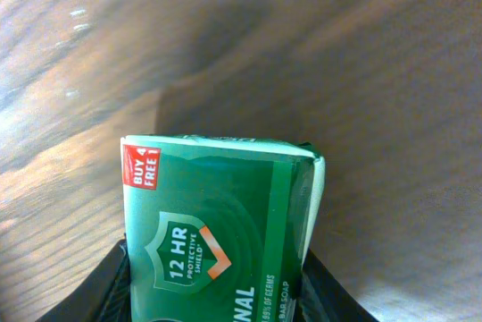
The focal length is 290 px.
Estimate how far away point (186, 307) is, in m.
0.071
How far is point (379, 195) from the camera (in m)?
0.088
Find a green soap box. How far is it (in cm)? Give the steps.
Pixel: (224, 192)
Opposite edges: (126, 228), (312, 228)
Size in the image = 312 − 126 = 186 px
True size ≈ 4.6 cm
Depth = focal length × true size ÷ size in the image = 290 × 4.6 ÷ 186 = 7.2 cm
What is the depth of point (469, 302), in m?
0.085
